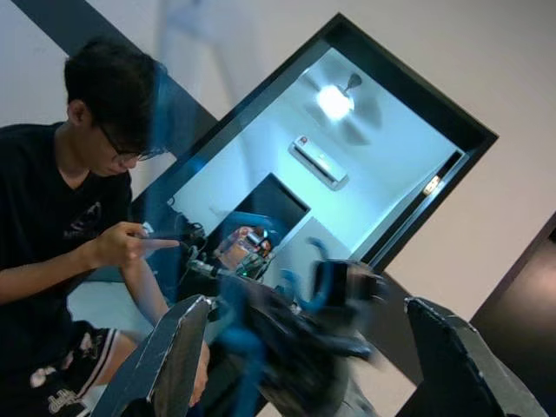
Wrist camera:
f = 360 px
[request] Which has the larger distance to the camera, the point at 140,149 or the point at 513,261?
[reply] the point at 513,261
[request] Which has the larger distance to the camera, the point at 430,309 or the point at 16,160?
[reply] the point at 16,160
[request] Which has the larger distance to the camera, the point at 206,307 or the point at 124,252?
[reply] the point at 124,252
